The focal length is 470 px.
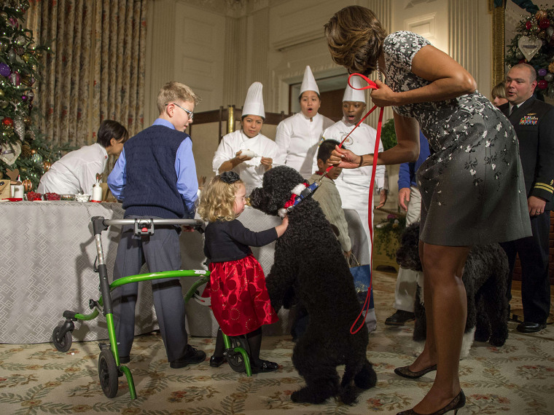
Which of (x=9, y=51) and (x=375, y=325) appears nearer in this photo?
(x=375, y=325)

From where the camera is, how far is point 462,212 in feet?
4.64

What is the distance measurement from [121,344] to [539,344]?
2234 millimetres

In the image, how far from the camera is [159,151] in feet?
7.11

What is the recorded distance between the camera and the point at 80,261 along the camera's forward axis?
2.61 metres

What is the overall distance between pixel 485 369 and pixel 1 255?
2496 millimetres

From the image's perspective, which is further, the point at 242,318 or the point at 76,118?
the point at 76,118

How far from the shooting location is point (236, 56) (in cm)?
858

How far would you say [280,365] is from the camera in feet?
7.34

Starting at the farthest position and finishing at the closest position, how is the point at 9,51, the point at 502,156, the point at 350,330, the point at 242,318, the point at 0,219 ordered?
the point at 9,51 > the point at 0,219 > the point at 242,318 > the point at 350,330 > the point at 502,156

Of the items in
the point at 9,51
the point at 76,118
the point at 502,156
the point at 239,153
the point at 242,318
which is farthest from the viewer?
the point at 76,118

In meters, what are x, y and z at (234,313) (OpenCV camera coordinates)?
(-0.19, 0.46, 2.08)

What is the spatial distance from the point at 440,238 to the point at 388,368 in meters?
1.01

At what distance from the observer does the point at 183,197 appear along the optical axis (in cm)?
226

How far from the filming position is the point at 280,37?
25.7 feet

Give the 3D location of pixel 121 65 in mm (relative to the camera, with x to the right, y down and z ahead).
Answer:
(-2406, -2203, 7328)

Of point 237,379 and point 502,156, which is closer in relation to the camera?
point 502,156

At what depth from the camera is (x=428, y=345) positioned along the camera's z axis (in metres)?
1.91

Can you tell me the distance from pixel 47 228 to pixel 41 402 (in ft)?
3.50

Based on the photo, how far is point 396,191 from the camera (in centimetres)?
611

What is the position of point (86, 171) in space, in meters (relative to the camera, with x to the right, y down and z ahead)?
(-1.46, -0.28, 3.63)

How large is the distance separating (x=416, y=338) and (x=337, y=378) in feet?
2.44

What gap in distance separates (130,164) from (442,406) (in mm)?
1625
